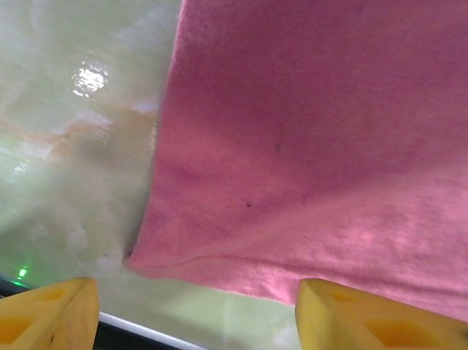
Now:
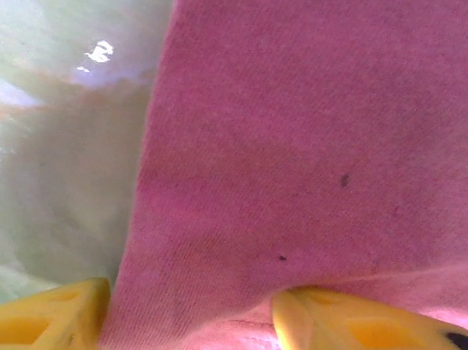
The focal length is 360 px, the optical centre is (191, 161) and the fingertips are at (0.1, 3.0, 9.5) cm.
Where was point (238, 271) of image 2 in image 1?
[220, 216]
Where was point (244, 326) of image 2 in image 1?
[235, 261]
